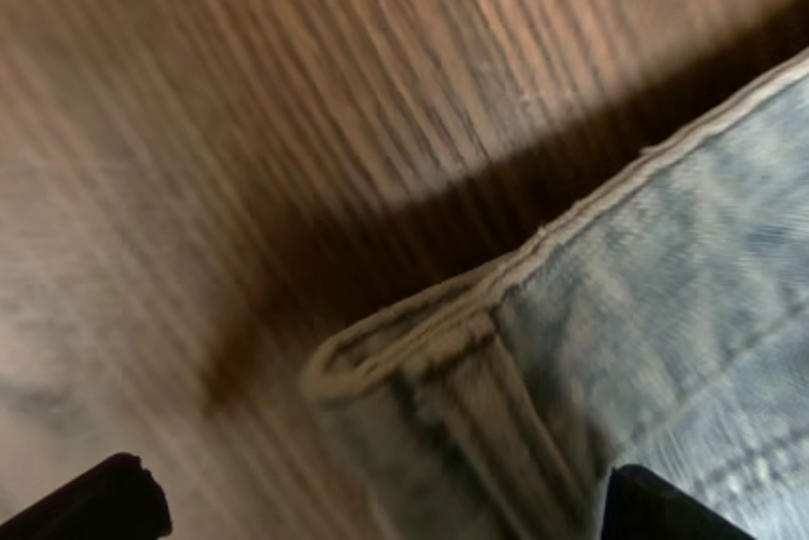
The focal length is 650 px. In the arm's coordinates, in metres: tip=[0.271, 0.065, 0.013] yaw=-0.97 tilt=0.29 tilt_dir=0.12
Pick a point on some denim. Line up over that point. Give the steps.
Denim: at (744, 331)
Where the gripper would land: (364, 452)
Error right in the image ≈ 0.065 m
Error up in the image ≈ 0.020 m
Image right, in the arm's axes = (cos(yaw), sin(yaw)) = (cos(-0.97), sin(-0.97)) = (0.565, -0.825)
Image up, in the arm's axes = (-sin(yaw), cos(yaw)) = (0.825, 0.565)
Move = error right × image right + error up × image up = 0.065 × (0.565, -0.825) + 0.020 × (0.825, 0.565) = (0.053, -0.042) m
Target = tip + move = (0.271, 0.065) + (0.053, -0.042) = (0.324, 0.023) m
Length of the move = √(0.053² + (-0.042)²) = 0.068 m
Lined up to begin with (within 0.02 m)? 0.068 ≥ 0.02, so no
